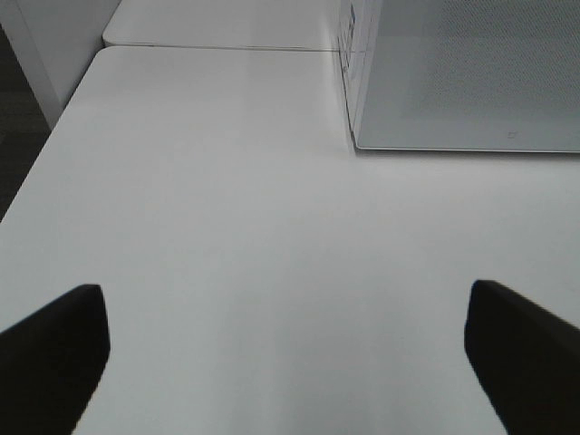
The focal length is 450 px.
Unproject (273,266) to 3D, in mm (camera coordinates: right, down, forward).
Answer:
(-14, 65, 416)

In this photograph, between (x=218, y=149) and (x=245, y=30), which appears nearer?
(x=218, y=149)

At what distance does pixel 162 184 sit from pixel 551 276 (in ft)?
1.29

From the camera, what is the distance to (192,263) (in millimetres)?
418

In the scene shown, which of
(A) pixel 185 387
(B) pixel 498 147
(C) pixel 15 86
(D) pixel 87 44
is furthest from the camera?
(C) pixel 15 86

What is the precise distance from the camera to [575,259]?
42.5 cm

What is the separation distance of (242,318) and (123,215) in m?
0.17

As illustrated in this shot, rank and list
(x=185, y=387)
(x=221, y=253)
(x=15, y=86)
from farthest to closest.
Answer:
(x=15, y=86) → (x=221, y=253) → (x=185, y=387)

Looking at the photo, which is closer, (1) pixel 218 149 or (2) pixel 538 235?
(2) pixel 538 235

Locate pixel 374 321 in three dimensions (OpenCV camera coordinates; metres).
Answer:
(0.073, 0.105, 0.381)

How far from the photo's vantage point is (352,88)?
517 millimetres

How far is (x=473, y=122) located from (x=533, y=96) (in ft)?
0.20

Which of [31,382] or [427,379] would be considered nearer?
[31,382]

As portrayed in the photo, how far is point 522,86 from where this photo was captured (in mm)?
447

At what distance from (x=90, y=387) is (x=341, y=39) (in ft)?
2.01

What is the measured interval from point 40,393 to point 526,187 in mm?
505

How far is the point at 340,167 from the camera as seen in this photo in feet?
1.67

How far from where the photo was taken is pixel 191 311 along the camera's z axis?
1.260 ft

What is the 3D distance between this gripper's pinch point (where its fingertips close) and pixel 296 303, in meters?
0.28

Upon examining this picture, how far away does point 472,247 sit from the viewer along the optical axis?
1.409 ft

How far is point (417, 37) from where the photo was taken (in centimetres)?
40.2

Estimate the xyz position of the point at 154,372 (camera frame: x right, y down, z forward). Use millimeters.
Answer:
(-103, 136, 348)

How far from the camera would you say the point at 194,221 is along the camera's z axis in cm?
45.2

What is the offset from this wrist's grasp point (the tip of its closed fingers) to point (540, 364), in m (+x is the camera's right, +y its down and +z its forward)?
(0.051, 0.002, -0.029)

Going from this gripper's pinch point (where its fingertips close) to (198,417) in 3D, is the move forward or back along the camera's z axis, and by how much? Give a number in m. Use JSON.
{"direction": "forward", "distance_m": 0.205}

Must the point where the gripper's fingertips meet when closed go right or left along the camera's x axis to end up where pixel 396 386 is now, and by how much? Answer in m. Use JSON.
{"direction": "right", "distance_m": 0.083}

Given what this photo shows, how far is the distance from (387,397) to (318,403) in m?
0.05
